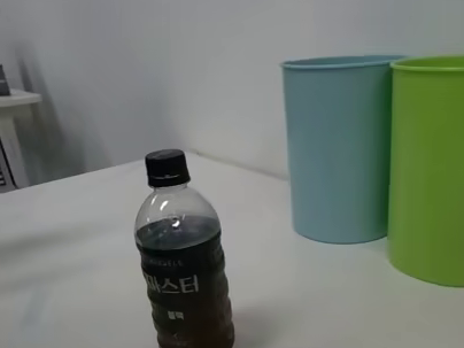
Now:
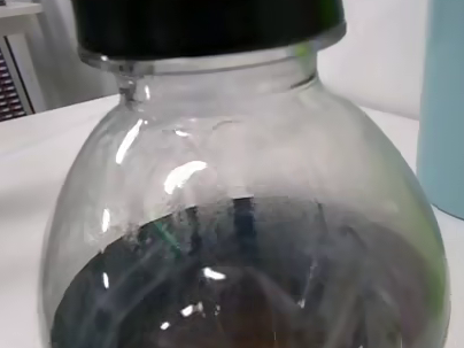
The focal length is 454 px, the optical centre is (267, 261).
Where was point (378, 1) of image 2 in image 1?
[280, 115]
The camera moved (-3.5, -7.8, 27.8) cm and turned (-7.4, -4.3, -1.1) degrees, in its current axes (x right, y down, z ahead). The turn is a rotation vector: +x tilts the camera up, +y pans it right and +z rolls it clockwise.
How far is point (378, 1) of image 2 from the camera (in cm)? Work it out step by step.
In image 1: (280, 115)
Lens distortion: small
Corrected for the turn = (280, 115) rotated by (7.4, 4.3, 1.1) degrees = (319, 47)
Parallax in x = 319 - 378 = -59 px
Pixels from centre = 319 - 267 = 52 px
Depth = (focal length * move right - pixels from centre * move ahead) / parallax = (454 * (-3.5) - 52 * 27.8) / (-59) = (-1589 - 1445.6) / (-59) = -3034.6 / (-59) = 51.4 cm
